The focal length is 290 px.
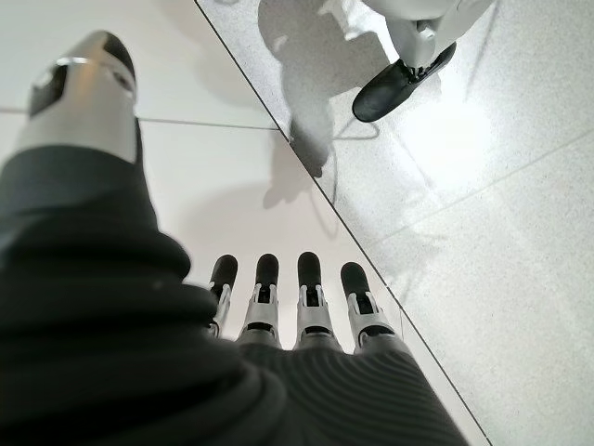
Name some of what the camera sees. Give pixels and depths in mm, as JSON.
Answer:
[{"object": "pale floor", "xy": [501, 241], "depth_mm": 560}]

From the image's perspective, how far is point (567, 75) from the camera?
0.483 meters

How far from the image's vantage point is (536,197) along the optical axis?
53.0 cm

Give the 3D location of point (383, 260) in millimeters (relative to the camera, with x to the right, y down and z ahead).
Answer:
(226, 116, 627)

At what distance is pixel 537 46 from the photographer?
0.484m

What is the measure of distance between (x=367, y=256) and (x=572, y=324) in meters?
0.377

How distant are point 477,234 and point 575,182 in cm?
16.7

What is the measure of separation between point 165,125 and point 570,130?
0.629 meters

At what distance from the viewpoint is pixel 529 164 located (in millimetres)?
523

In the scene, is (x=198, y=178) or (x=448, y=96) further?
(x=448, y=96)

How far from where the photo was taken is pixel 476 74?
1.686 ft

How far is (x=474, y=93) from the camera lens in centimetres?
52.1

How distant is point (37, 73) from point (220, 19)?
531 mm

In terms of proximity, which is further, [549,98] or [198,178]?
[549,98]

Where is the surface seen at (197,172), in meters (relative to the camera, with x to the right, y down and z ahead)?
(-0.071, -0.030, 0.259)

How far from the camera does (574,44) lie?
471 millimetres

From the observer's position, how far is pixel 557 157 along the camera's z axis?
510 millimetres

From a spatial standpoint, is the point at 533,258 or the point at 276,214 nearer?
the point at 276,214
